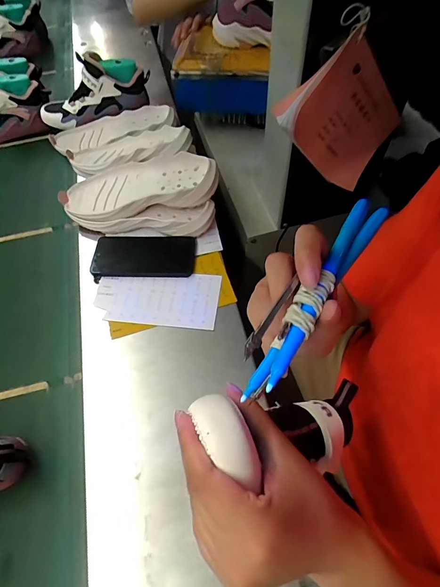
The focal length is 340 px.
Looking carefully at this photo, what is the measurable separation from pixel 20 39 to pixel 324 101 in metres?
0.915

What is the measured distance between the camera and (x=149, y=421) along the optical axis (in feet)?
1.417

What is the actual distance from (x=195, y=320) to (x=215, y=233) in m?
0.164

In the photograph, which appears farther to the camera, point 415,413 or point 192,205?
point 192,205

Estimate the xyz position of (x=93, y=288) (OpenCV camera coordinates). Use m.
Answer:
(-0.204, -0.009, 0.546)

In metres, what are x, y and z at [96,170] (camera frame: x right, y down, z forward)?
(-0.218, -0.217, 0.602)

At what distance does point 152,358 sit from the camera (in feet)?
1.558

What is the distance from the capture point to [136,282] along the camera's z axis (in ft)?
1.770

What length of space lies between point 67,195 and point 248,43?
17.22 inches

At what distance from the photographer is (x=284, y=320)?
19.3 centimetres

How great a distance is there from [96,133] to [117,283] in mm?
367

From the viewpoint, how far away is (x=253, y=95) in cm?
74.5

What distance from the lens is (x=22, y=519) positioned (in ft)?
1.358

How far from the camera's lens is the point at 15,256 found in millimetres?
613

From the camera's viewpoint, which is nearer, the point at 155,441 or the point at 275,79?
the point at 155,441

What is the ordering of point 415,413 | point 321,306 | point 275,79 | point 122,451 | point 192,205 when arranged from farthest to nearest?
point 275,79 > point 192,205 > point 122,451 > point 415,413 > point 321,306

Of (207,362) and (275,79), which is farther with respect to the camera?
(275,79)

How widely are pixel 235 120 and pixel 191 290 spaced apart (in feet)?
1.559

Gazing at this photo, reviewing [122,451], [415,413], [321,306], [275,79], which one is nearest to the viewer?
[321,306]

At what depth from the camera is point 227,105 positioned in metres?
0.806

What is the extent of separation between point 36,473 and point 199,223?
421 millimetres

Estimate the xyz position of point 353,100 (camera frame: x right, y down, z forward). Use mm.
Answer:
(171, -249, 437)

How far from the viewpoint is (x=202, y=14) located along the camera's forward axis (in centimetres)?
67.8
